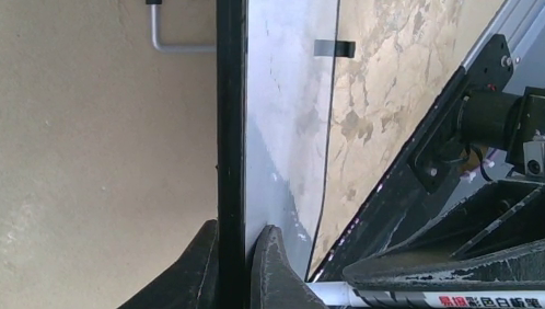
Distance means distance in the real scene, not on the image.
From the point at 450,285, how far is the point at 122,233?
0.790 feet

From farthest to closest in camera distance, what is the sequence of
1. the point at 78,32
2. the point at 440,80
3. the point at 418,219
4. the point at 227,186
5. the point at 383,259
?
the point at 418,219 > the point at 440,80 > the point at 78,32 > the point at 383,259 > the point at 227,186

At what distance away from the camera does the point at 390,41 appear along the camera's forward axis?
17.90 inches

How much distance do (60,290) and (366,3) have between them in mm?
337

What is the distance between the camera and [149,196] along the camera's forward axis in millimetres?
335

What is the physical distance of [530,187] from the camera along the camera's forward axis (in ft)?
0.57

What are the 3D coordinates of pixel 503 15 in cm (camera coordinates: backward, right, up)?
(-56.9, 28.0, 16.7)

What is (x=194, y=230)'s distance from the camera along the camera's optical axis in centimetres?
36.9

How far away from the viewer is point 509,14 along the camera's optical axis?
0.57 metres

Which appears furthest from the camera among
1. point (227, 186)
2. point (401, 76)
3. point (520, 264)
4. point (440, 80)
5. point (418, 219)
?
point (418, 219)

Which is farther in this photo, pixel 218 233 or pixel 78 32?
pixel 78 32

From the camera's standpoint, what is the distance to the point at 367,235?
51.2 cm

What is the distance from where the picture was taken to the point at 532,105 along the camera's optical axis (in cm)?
45.9

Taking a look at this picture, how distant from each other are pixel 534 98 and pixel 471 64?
0.348 ft

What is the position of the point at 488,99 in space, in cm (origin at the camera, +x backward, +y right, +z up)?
(-52.2, 23.9, 6.1)

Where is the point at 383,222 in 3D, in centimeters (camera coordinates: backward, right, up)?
(-52.5, 12.3, -7.6)

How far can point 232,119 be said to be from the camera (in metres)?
0.11

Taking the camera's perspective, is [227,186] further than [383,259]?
No

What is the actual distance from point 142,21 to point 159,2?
0.02 metres

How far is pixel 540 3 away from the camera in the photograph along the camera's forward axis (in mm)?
610

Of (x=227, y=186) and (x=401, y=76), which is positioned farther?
(x=401, y=76)

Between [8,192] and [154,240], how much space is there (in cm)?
10.9
